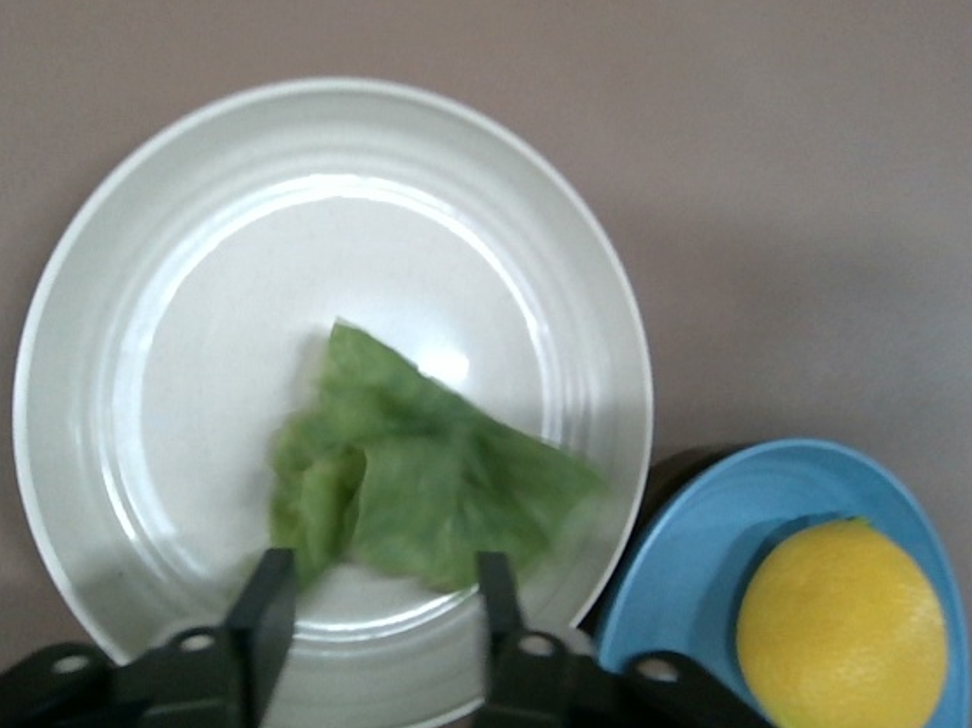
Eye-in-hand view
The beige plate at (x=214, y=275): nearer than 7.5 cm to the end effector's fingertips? No.
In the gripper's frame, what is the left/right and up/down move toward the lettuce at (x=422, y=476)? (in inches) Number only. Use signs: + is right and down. +0.3, -0.8
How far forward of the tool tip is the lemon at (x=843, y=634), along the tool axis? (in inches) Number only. 2.7
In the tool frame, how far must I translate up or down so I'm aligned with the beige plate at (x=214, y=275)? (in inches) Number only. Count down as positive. -3.2
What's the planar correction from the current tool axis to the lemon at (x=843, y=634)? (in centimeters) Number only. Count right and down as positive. +15.6, +4.3
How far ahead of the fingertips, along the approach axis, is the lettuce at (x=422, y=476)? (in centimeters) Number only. 4.4
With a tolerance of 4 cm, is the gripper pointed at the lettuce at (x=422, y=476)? Yes.
